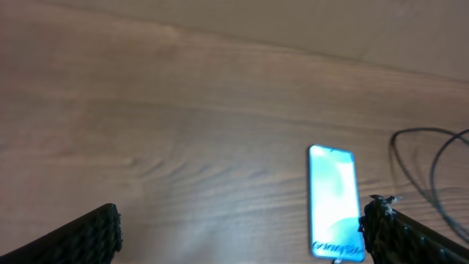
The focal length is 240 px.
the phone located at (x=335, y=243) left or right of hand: Right
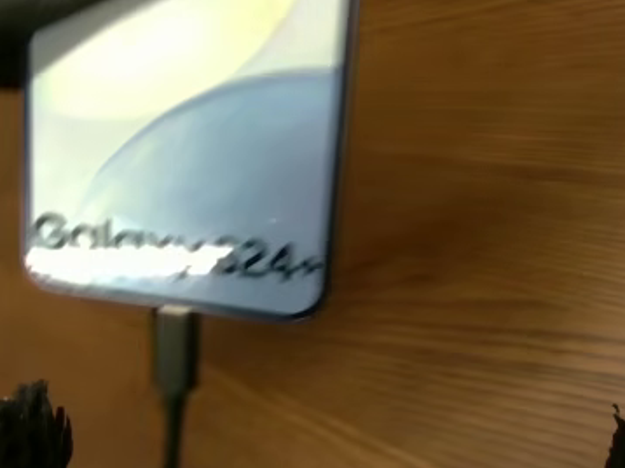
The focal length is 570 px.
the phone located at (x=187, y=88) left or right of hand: Left
